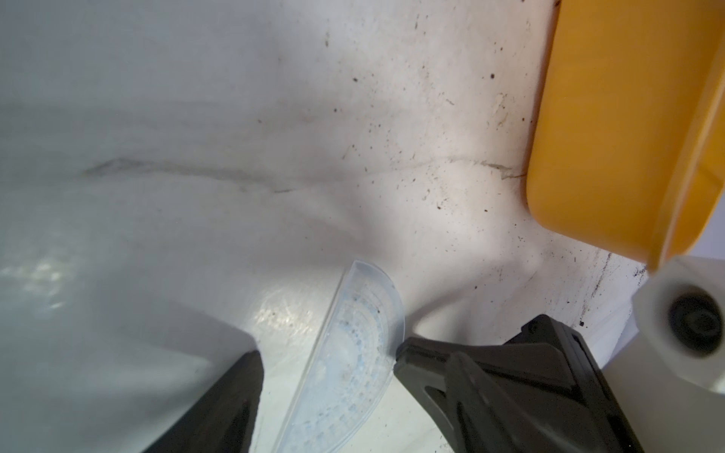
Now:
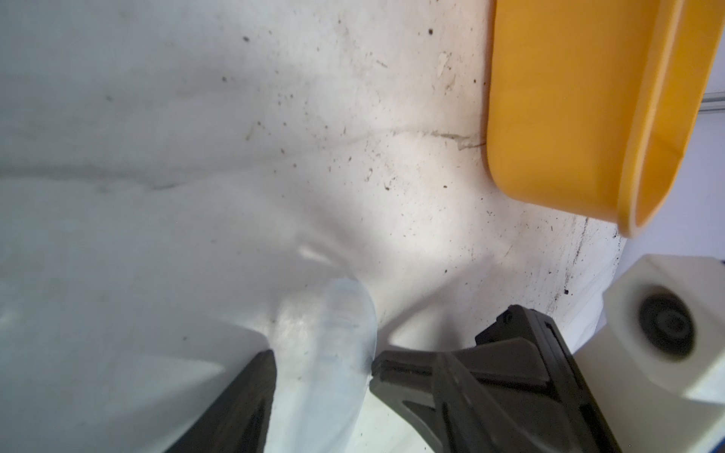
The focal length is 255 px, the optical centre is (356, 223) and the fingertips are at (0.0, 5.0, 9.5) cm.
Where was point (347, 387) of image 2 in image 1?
[373, 368]
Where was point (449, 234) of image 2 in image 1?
[483, 254]
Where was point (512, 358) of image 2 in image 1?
[537, 359]
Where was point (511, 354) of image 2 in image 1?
[535, 356]
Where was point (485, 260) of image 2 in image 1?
[511, 282]
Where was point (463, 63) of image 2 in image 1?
[515, 103]
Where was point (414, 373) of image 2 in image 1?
[438, 360]
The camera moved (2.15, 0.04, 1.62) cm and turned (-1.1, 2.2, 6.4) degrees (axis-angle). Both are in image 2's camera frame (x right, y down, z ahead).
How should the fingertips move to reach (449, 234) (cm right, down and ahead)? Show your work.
In image 1: (483, 254)
Lens distortion: small
Without the rotation = (483, 254) rotated by (1.1, -2.2, -6.4) degrees = (473, 235)
Parallax in x = 473 - 449 = 24 px
Pixels from centre = 473 - 356 = 117 px
Depth = (focal length * move right - pixels from centre * move ahead) / parallax = (255 * 2.15 - 117 * 1.62) / 24 = (548.25 - 189.54) / 24 = 358.71 / 24 = 14.9 cm
Right of the camera = (x - centre x) * depth / focal length = (449 - 356) * 14.9 / 255 = 5.4 cm
Down from the camera = (y - centre y) * depth / focal length = (234 - 223) * 14.9 / 255 = 0.6 cm
Offset = (right, down, depth) - fingertips = (5.4, 0.6, 14.9) - (0.0, 5.0, 9.5) = (5.4, -4.4, 5.4) cm
Would closing now pinch that exact spot? no
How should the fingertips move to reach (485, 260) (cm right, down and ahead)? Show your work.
In image 1: (511, 282)
Lens distortion: small
Without the rotation = (511, 282) rotated by (1.1, -2.2, -6.4) degrees = (503, 259)
Parallax in x = 503 - 485 = 18 px
Pixels from centre = 503 - 356 = 147 px
Depth = (focal length * move right - pixels from centre * move ahead) / parallax = (255 * 2.15 - 147 * 1.62) / 18 = (548.25 - 238.14) / 18 = 310.11 / 18 = 17.2 cm
Right of the camera ≈ 8.7 cm
Down from the camera ≈ 2.3 cm
Offset = (right, down, depth) - fingertips = (8.7, 2.3, 17.2) - (0.0, 5.0, 9.5) = (8.7, -2.7, 7.7) cm
Would closing now pinch that exact spot? no
